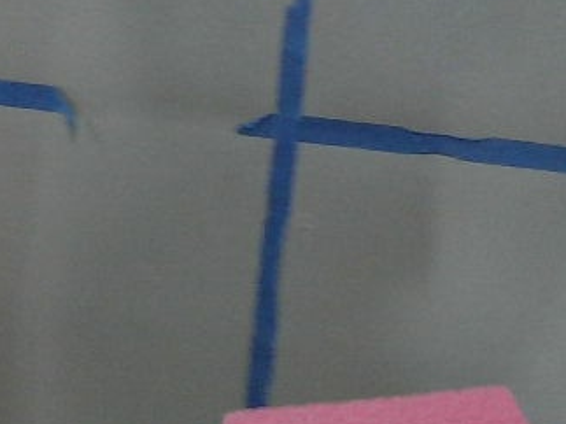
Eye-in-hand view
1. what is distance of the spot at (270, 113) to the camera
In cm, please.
About 30.9 centimetres from the camera.
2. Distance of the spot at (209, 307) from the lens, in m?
Its depth is about 0.320 metres.
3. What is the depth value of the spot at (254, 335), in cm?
Its depth is about 31.8 centimetres.
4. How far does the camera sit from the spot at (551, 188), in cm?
It's roughly 29.6 centimetres from the lens.
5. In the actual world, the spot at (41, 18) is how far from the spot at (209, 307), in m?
roughly 0.131 metres
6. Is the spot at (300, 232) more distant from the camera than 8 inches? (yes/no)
yes
